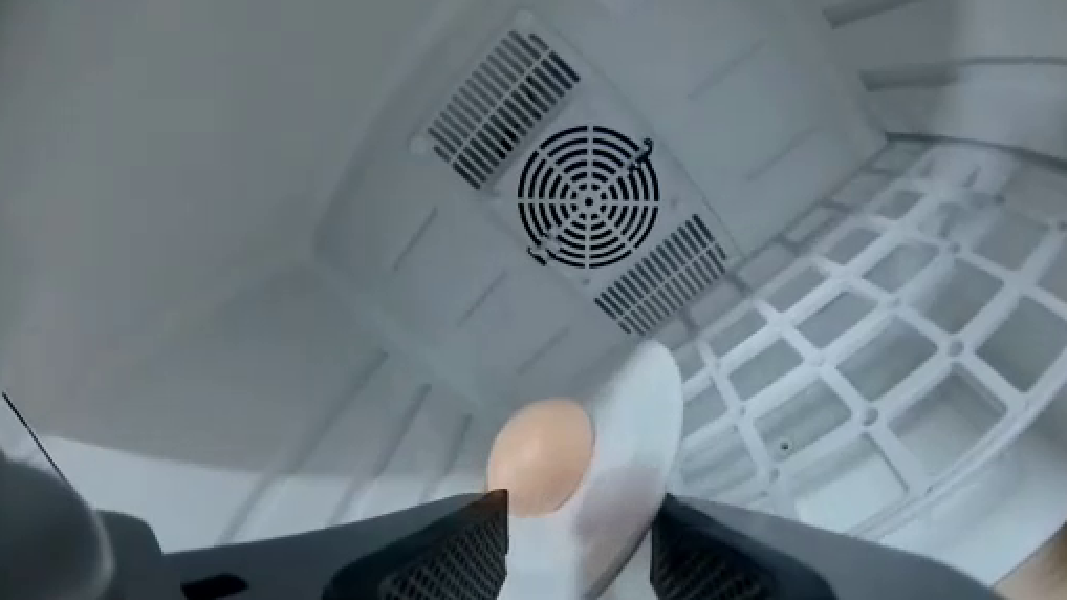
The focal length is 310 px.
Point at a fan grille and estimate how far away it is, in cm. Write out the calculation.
Location: (590, 183)
Opposite edges: (589, 126), (589, 267)
Span in pixels = 267 - 126 = 141 px
Actual span: about 8.3 cm
Depth = focal length * actual span / span in pixels = 310 * 8.3 / 141 = 18.2 cm
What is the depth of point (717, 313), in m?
0.219
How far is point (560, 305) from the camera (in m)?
0.214
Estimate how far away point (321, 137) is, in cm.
12.1
